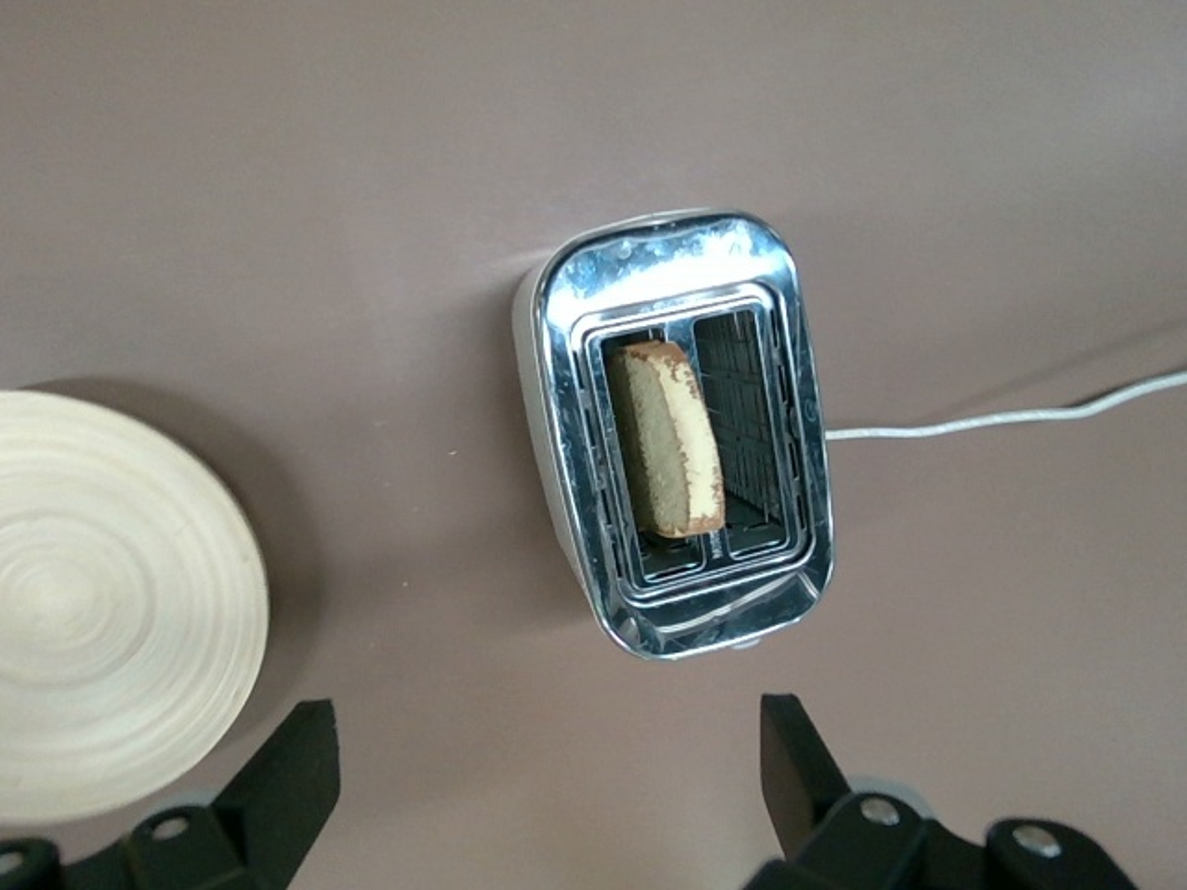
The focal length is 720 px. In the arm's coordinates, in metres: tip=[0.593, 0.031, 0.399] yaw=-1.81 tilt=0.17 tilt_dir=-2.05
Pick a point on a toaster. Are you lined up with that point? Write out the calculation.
Toaster: pixel (694, 279)
Going straight down, the gripper lands at: (493, 446)
Gap right in the picture ≈ 0.103 m
Gap up in the picture ≈ 0.114 m
Picture right, in the arm's axes = (cos(yaw), sin(yaw)) = (cos(-1.81), sin(-1.81)) = (-0.237, -0.972)
Picture up, in the arm's axes = (-sin(yaw), cos(yaw)) = (0.972, -0.237)
Move = gap right * picture right + gap up * picture up = 0.103 * (-0.237, -0.972) + 0.114 * (0.972, -0.237) = (0.086, -0.127) m
Goal = tip + move = (0.593, 0.031) + (0.086, -0.127) = (0.679, -0.096) m
Length of the move = sqrt(0.086^2 + (-0.127)^2) = 0.153 m
Lined up (within 0.02 m)? 0.153 >= 0.02, so no
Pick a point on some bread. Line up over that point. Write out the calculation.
Bread: pixel (664, 434)
Going straight down, the gripper lands at: (493, 446)
Gap right in the picture ≈ 0.080 m
Gap up in the picture ≈ 0.034 m
Picture right, in the arm's axes = (cos(yaw), sin(yaw)) = (cos(-1.81), sin(-1.81)) = (-0.237, -0.972)
Picture up, in the arm's axes = (-sin(yaw), cos(yaw)) = (0.972, -0.237)
Move = gap right * picture right + gap up * picture up = 0.080 * (-0.237, -0.972) + 0.034 * (0.972, -0.237) = (0.014, -0.086) m
Goal = tip + move = (0.593, 0.031) + (0.014, -0.086) = (0.607, -0.055) m
Length of the move = sqrt(0.014^2 + (-0.086)^2) = 0.087 m
Lined up before the move (within 0.02 m)? 0.087 >= 0.02, so no
